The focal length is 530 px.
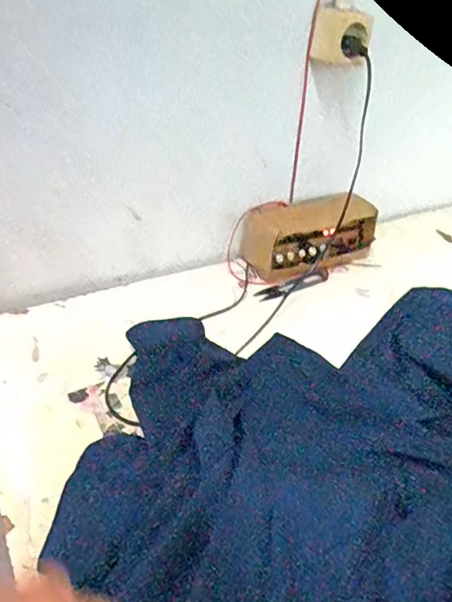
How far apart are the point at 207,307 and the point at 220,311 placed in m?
0.02

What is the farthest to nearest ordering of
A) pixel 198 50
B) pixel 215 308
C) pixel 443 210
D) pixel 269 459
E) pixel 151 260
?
pixel 443 210
pixel 151 260
pixel 215 308
pixel 198 50
pixel 269 459

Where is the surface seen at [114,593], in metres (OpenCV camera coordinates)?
(-0.074, 0.194, 0.353)

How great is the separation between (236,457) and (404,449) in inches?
5.64

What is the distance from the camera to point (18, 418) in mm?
522

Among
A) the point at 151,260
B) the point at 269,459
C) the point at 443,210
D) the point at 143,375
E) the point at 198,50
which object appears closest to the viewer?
the point at 269,459

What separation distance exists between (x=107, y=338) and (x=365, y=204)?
38.5 cm

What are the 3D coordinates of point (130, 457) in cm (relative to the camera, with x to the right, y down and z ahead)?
(-7.9, 13.0, 44.2)

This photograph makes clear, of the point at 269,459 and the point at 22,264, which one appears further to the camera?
the point at 22,264

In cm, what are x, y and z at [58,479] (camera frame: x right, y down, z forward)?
(-14.9, 15.9, 47.4)

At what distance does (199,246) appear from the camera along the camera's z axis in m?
0.76

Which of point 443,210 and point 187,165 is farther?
point 443,210

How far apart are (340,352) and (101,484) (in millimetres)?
314

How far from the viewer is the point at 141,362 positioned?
21.42 inches

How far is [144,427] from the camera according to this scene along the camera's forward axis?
492 mm

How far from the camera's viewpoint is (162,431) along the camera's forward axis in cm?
46.8

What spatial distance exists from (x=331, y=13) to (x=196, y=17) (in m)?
0.17

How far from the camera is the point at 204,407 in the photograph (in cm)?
49.0

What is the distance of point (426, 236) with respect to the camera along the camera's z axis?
2.703ft

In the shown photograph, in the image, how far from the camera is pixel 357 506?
1.340ft

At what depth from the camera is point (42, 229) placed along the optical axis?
60.6cm

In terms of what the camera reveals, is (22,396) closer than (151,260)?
Yes

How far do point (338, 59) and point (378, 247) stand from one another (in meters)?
0.27
